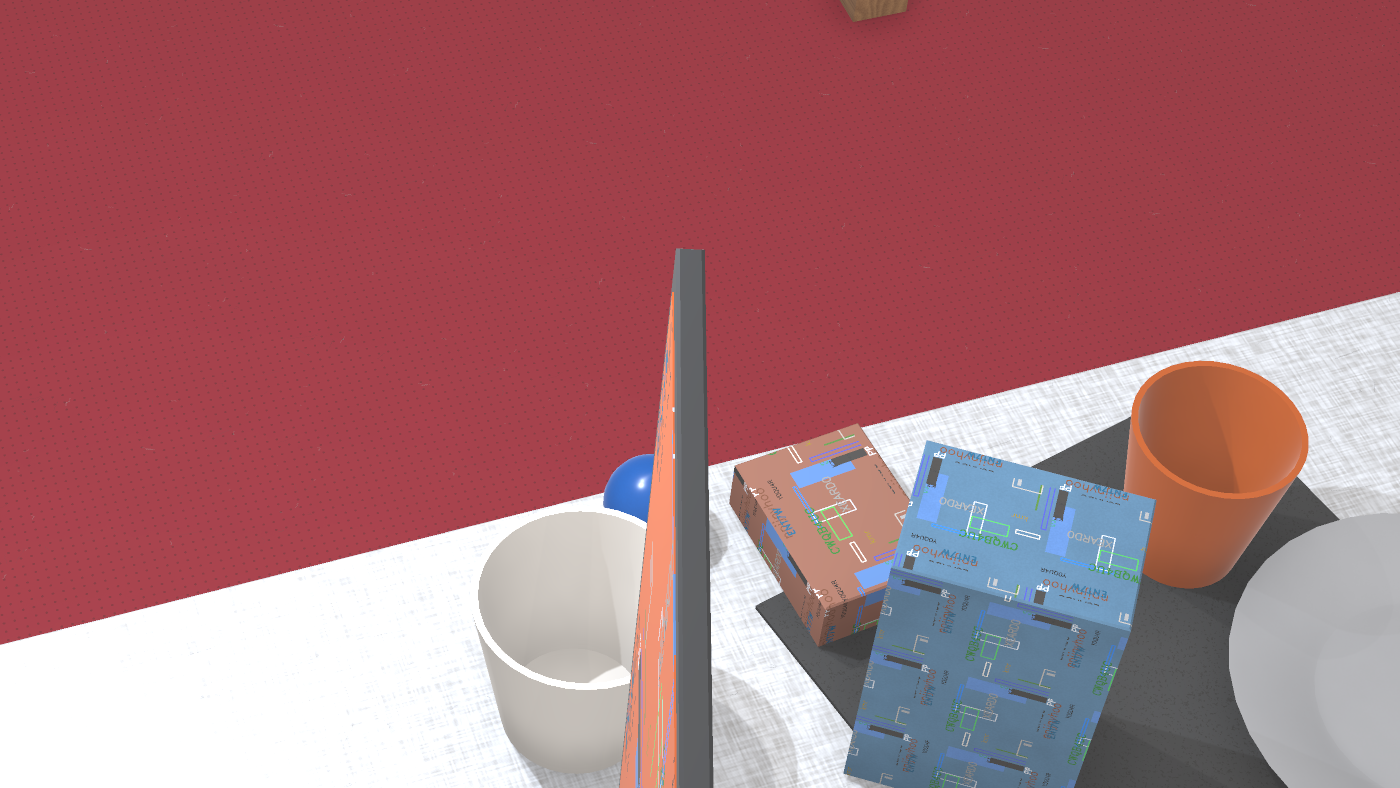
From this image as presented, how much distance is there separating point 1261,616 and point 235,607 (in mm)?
447

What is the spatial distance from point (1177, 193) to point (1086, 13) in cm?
26.0

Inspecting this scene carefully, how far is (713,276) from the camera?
2.314m

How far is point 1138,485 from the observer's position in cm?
110.5

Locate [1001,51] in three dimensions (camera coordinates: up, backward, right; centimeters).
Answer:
(34.3, -254.4, 30.2)

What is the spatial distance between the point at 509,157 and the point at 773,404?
1.236ft

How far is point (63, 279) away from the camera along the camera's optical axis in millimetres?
2249

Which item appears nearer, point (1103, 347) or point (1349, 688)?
point (1349, 688)

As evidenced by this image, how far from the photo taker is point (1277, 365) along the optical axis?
1237 millimetres

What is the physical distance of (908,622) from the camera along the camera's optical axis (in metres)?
0.974

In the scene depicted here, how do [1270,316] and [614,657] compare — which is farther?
[1270,316]

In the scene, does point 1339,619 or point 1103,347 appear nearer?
point 1339,619

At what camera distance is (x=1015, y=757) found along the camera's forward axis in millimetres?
1021

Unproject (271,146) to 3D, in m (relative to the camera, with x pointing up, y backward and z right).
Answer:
(0.231, -2.376, -0.401)

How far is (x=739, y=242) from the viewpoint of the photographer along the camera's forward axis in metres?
2.344

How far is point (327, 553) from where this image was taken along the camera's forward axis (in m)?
2.080

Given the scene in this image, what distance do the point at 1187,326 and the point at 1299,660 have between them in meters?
1.236

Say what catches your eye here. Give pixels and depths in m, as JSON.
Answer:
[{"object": "box", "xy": [998, 626], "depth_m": 0.961}]
